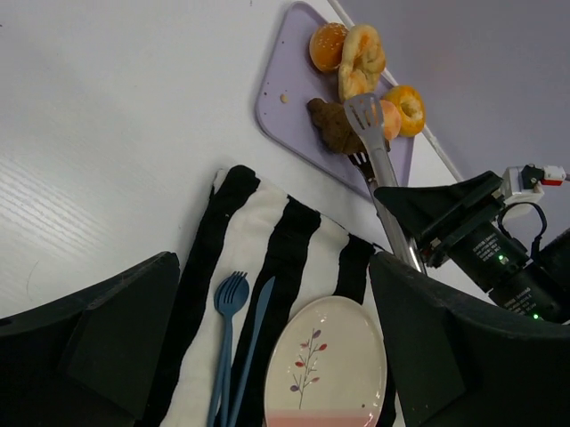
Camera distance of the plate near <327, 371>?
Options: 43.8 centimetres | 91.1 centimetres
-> 43.8 centimetres
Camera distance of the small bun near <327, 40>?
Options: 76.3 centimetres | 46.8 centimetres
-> 46.8 centimetres
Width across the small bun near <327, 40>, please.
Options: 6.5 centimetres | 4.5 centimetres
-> 4.5 centimetres
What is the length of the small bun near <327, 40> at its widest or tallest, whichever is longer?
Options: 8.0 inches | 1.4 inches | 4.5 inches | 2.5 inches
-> 2.5 inches
